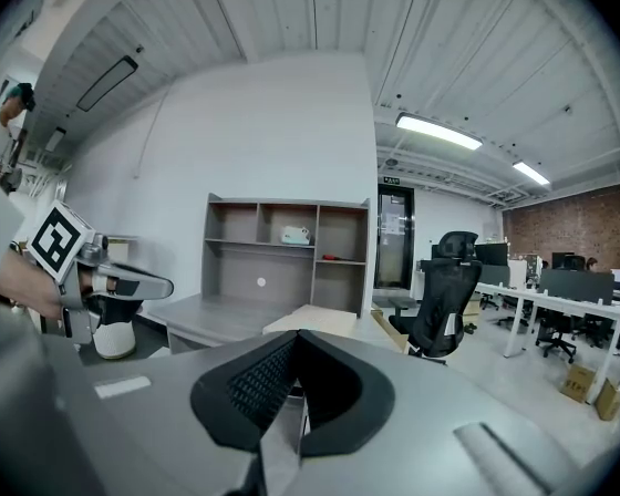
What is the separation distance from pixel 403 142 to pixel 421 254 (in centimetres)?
231.0

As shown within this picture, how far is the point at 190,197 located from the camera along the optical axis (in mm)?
955

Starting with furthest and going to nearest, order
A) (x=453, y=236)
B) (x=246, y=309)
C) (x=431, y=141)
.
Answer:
(x=431, y=141), (x=453, y=236), (x=246, y=309)

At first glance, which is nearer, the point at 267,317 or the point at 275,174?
the point at 267,317

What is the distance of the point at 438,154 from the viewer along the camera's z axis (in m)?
2.212

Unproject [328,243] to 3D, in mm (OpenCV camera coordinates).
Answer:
(101, -28, 921)

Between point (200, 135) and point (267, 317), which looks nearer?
point (267, 317)

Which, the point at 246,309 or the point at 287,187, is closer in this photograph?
the point at 246,309

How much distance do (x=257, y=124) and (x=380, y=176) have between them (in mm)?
2725

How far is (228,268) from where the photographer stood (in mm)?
935

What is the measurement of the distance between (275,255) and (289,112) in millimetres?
960

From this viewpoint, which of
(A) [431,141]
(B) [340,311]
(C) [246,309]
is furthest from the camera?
(A) [431,141]

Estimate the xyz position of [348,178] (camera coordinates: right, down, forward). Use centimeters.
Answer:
(22.4, -40.2, 92.4)

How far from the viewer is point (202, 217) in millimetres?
948

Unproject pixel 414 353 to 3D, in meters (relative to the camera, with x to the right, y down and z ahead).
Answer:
(0.896, 0.890, 1.150)

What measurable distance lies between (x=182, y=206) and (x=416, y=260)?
4.006 meters

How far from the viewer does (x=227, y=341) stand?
485 mm

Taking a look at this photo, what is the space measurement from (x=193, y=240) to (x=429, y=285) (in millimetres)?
1567

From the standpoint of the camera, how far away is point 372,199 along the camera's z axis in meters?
0.917

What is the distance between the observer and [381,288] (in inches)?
133.04

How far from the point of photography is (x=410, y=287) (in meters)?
3.297

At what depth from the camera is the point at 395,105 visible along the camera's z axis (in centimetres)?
156.4

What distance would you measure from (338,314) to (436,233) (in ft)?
12.662
